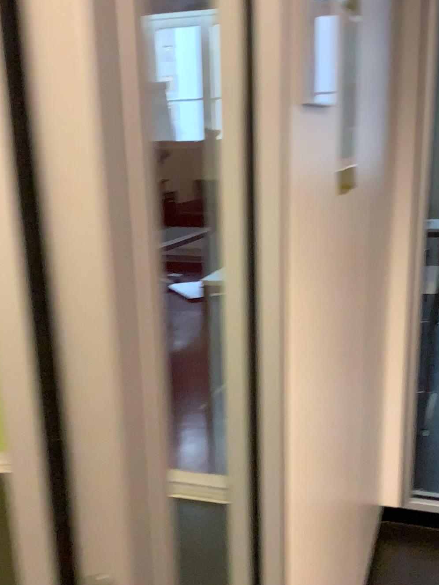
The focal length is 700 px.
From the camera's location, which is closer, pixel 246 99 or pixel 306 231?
pixel 246 99

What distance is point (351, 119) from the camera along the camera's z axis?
1668 mm

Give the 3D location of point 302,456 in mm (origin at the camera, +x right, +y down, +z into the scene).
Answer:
(146, 289, 1216)

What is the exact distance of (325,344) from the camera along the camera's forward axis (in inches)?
57.9

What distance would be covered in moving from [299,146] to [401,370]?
1.78 m

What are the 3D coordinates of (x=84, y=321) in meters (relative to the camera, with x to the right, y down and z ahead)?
(-0.10, 0.02, 0.52)

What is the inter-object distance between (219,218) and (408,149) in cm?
165

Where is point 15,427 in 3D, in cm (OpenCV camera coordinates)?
(-15, 10, 53)

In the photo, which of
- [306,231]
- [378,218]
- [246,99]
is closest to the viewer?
[246,99]

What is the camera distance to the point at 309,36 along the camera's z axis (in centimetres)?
96

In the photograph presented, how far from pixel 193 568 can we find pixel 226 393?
4.24 feet

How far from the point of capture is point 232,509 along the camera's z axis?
100cm

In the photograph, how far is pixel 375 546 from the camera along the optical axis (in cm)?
256

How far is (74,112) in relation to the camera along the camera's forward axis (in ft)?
1.58

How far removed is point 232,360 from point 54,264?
0.52m

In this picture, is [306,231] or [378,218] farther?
[378,218]

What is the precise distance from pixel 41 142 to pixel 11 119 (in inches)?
1.0

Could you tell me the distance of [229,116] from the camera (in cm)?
81

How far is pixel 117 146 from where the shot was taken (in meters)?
0.48

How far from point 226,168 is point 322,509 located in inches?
37.2

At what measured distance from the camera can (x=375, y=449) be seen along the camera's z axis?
2586 mm

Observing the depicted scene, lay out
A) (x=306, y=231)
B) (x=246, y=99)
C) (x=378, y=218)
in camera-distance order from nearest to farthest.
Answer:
(x=246, y=99)
(x=306, y=231)
(x=378, y=218)
